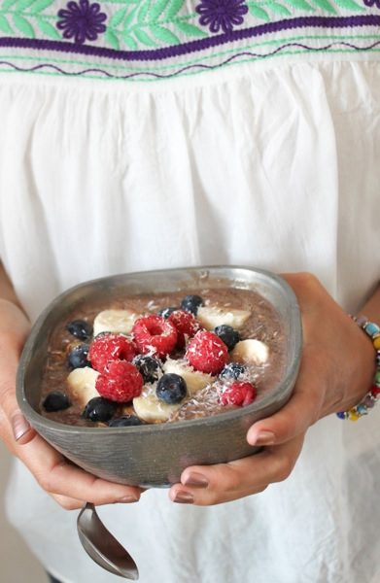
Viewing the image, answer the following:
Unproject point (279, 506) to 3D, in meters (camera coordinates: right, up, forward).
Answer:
(0.09, -0.21, 0.65)

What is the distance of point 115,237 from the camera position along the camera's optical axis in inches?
24.2

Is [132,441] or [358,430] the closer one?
[132,441]

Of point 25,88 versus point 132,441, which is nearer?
point 132,441

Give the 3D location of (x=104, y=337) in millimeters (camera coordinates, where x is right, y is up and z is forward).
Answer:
(-66, -36, 506)

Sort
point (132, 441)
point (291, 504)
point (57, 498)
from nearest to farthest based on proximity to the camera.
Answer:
point (132, 441) → point (57, 498) → point (291, 504)

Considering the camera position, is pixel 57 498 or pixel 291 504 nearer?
pixel 57 498

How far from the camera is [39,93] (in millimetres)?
593

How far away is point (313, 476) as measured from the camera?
643mm

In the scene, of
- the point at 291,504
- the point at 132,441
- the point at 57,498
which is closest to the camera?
the point at 132,441

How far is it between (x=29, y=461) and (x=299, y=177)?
1.07ft

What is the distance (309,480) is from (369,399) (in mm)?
110

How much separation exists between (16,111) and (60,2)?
4.1 inches

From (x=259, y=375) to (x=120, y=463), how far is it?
0.12m

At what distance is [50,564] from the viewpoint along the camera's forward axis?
0.79 m

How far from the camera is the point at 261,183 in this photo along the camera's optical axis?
581 mm

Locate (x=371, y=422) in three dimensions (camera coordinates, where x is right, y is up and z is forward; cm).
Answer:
(19, -13, 67)

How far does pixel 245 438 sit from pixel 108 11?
1.30ft

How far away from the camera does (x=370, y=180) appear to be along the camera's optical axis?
0.59 m

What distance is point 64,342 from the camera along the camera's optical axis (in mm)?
555

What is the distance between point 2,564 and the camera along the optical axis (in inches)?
40.9

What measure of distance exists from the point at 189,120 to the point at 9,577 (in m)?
0.82

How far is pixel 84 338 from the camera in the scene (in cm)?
56
